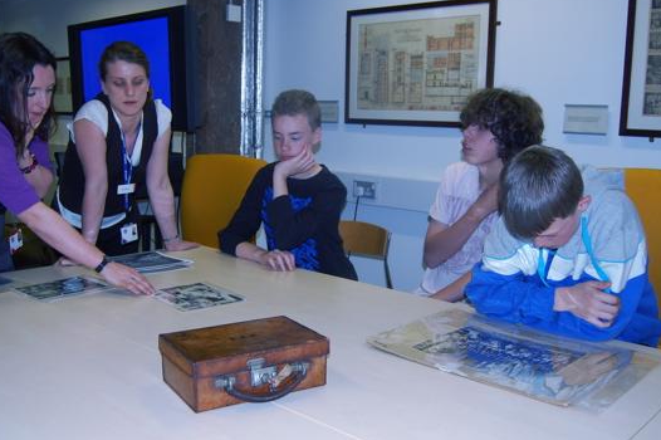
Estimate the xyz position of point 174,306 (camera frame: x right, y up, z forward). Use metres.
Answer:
(-0.39, -0.22, 1.67)

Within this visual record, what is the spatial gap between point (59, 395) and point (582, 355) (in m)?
1.00

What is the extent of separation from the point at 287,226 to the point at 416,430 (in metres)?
1.14

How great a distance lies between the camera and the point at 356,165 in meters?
3.62

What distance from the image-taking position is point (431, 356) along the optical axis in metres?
1.36

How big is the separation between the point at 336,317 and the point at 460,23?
1971 mm

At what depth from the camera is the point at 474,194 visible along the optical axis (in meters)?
2.30

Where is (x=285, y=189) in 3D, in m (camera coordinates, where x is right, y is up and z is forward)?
(-0.15, 0.10, 2.19)

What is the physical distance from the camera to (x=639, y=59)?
2645 mm

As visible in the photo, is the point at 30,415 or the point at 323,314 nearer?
the point at 30,415

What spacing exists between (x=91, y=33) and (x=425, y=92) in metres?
2.31

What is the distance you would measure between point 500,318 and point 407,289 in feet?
6.19

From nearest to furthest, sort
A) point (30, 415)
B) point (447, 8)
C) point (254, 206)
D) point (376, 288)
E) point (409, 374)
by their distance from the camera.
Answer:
point (30, 415) < point (409, 374) < point (376, 288) < point (254, 206) < point (447, 8)

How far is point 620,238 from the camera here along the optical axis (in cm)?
148

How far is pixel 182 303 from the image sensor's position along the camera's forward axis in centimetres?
169

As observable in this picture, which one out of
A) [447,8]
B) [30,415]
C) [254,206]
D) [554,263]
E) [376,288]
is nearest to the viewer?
[30,415]

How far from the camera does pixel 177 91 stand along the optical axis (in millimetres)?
3681

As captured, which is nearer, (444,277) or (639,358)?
(639,358)

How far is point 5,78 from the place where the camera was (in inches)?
70.0

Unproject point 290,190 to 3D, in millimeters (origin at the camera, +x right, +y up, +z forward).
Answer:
(-134, 100, 2271)

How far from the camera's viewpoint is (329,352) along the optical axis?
133 centimetres

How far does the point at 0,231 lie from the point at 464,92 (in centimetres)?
209

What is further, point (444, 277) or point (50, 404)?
point (444, 277)
